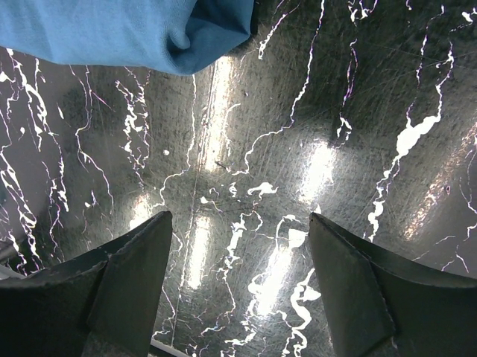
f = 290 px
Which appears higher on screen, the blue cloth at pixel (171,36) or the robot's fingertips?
the blue cloth at pixel (171,36)
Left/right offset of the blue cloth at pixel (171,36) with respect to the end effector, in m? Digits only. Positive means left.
+0.029
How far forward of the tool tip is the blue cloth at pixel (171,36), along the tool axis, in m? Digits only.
0.052
